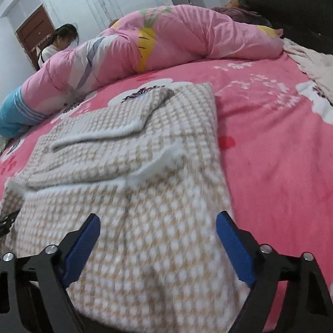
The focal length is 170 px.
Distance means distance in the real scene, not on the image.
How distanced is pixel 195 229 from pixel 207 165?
6.8 cm

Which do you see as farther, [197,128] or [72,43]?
[72,43]

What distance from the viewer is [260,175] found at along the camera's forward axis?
6.65 inches

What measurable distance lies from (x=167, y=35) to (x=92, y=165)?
1.800 ft

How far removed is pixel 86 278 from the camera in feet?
0.425

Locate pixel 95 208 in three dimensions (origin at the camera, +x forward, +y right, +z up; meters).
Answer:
(0.175, -0.080, -0.047)

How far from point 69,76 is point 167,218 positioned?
0.696 meters

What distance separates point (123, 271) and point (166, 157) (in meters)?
0.126

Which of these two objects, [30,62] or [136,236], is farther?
[30,62]

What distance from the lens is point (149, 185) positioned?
0.177 m

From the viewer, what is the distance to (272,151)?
184mm

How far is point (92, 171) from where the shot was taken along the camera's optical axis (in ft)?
0.636

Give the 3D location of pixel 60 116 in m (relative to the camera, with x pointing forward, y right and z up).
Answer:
(0.598, -0.447, 0.219)

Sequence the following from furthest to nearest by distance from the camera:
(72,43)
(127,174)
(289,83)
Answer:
(72,43)
(289,83)
(127,174)

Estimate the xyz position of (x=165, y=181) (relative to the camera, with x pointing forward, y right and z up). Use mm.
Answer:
(175, -1, -15)

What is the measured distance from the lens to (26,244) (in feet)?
0.531

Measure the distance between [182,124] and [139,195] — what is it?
10.5cm

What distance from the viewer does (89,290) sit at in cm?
12.1

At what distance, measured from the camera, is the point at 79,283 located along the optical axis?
0.126 m

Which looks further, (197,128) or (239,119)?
(239,119)

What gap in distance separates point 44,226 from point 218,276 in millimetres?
214

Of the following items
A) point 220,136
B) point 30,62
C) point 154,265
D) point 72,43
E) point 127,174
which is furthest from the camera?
point 30,62

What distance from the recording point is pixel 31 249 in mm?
155
